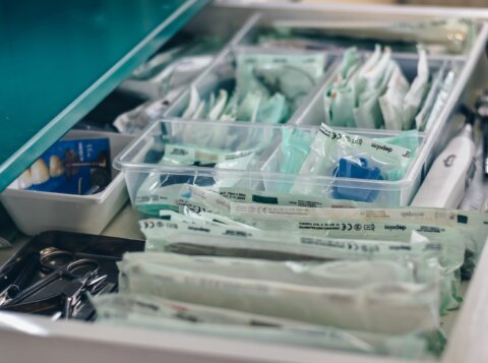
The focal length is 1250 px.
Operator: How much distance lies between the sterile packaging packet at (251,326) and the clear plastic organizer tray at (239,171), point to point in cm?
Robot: Around 23.2 cm, point to point.
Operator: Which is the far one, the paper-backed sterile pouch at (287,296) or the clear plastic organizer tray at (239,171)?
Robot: The clear plastic organizer tray lies farther out.
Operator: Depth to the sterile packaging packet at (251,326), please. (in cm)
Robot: It's 87.2 cm away.
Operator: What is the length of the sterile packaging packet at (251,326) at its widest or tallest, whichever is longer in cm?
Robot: Somewhere around 23.6 cm.
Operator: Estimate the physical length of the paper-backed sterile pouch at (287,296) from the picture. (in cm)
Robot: Probably 22.2 cm.
